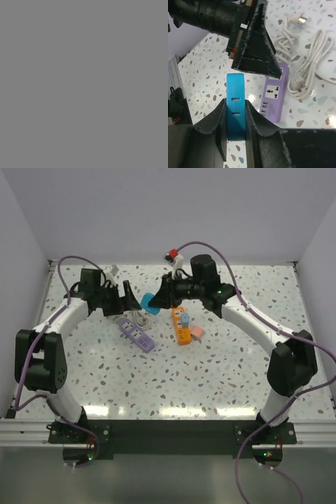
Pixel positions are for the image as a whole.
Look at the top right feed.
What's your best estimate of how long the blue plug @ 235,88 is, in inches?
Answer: 2.4 inches
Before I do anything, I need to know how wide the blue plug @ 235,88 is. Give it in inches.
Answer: 0.6 inches
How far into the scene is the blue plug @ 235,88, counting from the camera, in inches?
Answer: 4.9 inches
